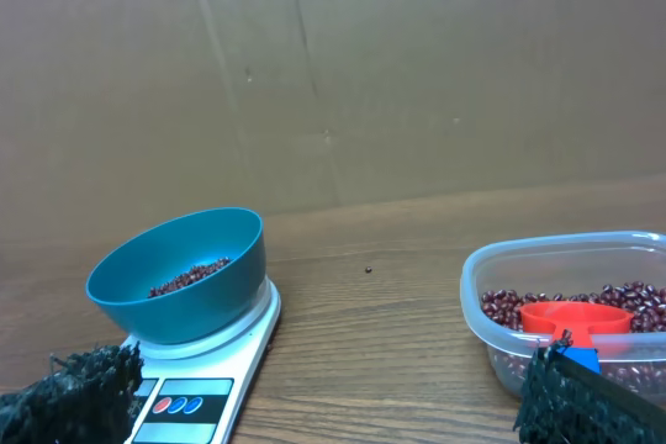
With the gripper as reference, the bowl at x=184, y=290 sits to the left.
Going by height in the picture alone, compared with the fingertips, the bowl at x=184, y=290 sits higher.
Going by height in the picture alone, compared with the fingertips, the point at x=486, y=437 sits lower.
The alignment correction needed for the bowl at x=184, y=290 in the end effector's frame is 4.6 in left and 4.2 in down.
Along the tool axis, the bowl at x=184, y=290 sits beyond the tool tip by 7.3 in.
